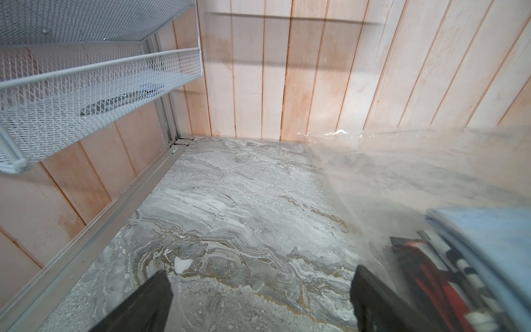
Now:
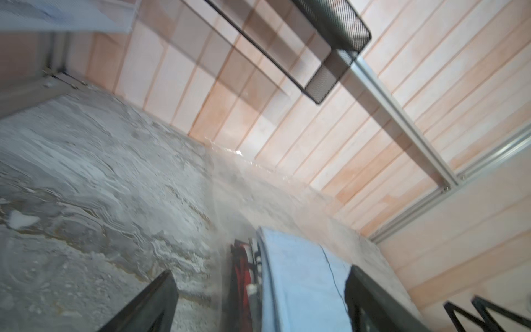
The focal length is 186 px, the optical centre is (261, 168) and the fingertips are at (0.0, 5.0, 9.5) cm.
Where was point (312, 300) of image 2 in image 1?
out of view
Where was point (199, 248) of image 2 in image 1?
[346, 259]
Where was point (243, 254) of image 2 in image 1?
[422, 258]
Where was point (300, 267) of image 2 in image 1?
out of view
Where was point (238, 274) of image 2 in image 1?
[430, 292]
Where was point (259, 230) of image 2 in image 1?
[435, 215]
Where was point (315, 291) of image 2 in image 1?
out of view
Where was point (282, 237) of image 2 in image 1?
[488, 216]
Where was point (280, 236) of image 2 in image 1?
[483, 216]
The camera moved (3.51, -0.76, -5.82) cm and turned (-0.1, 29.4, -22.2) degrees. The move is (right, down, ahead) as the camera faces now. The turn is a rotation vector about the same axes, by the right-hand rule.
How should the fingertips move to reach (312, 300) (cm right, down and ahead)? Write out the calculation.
Same point in image 1: out of view, so can't triangulate
Depth by eye ≈ 23.6 cm
Right of the camera ≈ 6.5 cm
Down from the camera ≈ 15.6 cm
From the fingertips = (right, down, depth) - fingertips = (6.5, 15.6, 23.6) - (0.0, 5.0, 9.5) = (6.5, 10.6, 14.1) cm
Would the fingertips close on that exact spot? no
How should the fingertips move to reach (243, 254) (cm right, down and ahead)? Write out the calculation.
Same point in image 1: (422, 258)
Lens distortion: small, but non-square pixels can throw off triangulation
Depth by eye ≈ 27.4 cm
Right of the camera ≈ -2.6 cm
Down from the camera ≈ 11.7 cm
From the fingertips = (right, down, depth) - fingertips = (-2.6, 11.7, 27.4) - (0.0, 5.0, 9.5) = (-2.6, 6.7, 17.9) cm
Would the fingertips close on that exact spot? no
